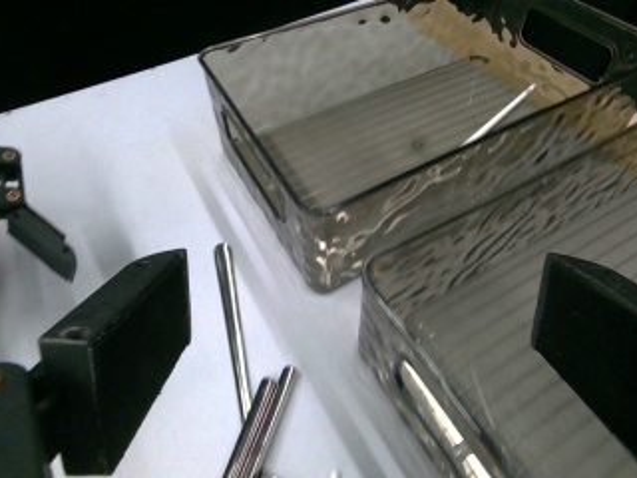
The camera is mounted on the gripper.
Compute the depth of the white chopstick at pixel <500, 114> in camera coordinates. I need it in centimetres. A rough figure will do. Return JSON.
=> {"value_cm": 34}
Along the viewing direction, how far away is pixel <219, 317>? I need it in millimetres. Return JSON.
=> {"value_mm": 246}
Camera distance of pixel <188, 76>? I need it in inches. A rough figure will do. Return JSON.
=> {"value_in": 15}
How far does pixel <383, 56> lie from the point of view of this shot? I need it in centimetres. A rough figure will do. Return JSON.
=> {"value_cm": 35}
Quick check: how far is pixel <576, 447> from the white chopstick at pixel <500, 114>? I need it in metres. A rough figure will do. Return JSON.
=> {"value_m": 0.24}
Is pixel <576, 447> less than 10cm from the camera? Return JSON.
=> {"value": false}
